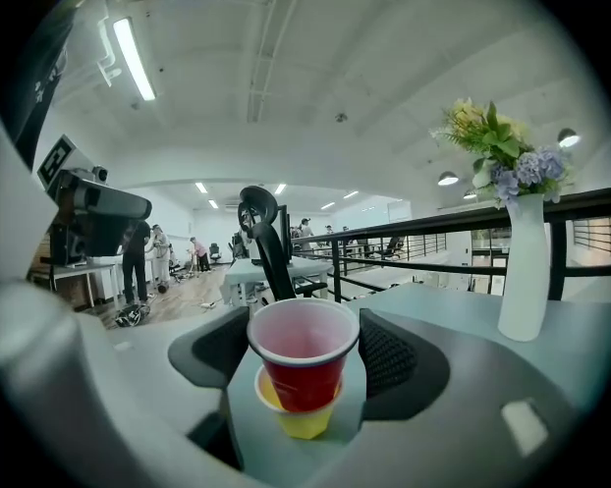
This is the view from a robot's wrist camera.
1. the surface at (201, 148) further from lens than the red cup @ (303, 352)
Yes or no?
Yes.
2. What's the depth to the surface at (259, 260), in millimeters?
1226 mm.
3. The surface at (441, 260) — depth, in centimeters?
That's 391.6 cm.
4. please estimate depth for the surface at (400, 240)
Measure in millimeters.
Its depth is about 4162 mm.
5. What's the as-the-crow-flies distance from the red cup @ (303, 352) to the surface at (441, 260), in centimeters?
Roughly 593.2 cm.
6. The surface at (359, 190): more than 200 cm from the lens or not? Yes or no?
Yes.
